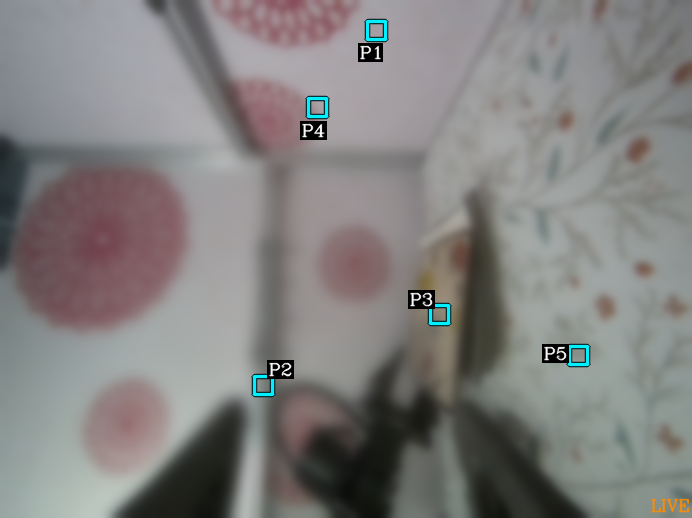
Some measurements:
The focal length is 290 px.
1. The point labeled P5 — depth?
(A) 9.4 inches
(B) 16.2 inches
(A) 9.4 inches
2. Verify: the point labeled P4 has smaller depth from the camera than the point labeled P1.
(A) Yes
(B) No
(B) No
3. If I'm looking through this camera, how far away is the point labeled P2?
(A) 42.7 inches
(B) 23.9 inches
(B) 23.9 inches
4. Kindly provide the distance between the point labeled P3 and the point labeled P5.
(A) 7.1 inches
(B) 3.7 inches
(A) 7.1 inches
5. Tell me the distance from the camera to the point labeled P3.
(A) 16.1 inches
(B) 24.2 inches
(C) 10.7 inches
(A) 16.1 inches
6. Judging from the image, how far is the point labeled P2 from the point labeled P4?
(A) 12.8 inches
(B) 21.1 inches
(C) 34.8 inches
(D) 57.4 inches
(B) 21.1 inches
